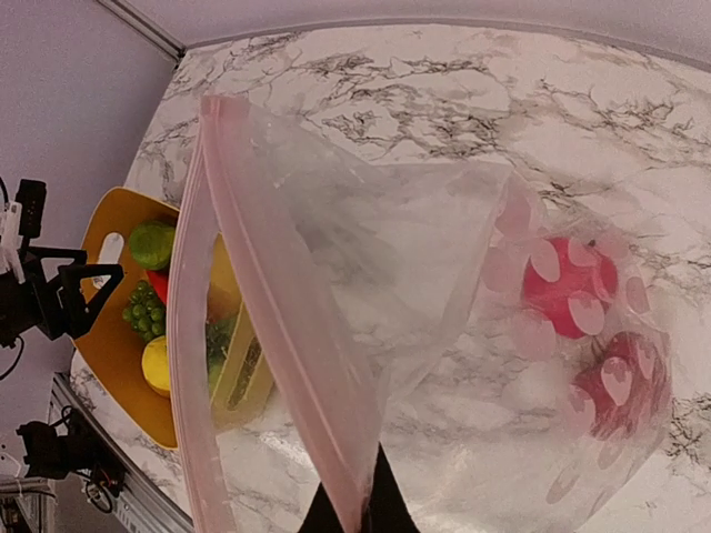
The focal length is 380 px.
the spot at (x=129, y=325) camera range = 47 centimeters.
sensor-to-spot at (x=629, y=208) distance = 28 centimeters.
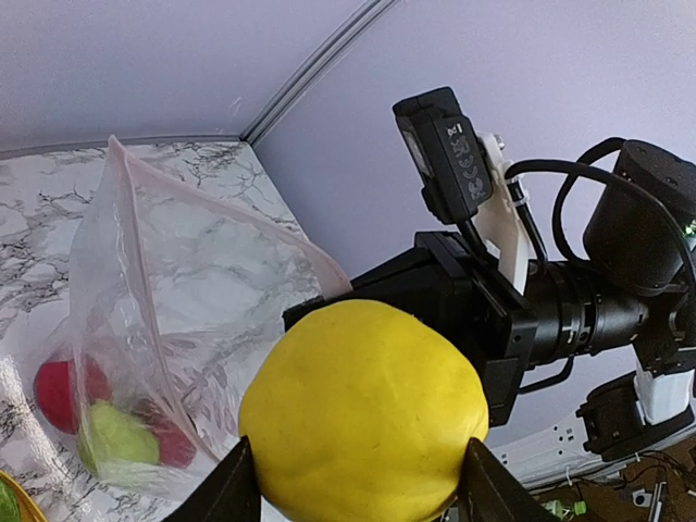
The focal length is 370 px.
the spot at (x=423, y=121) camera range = 13 centimeters.
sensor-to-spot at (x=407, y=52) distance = 59 centimeters.
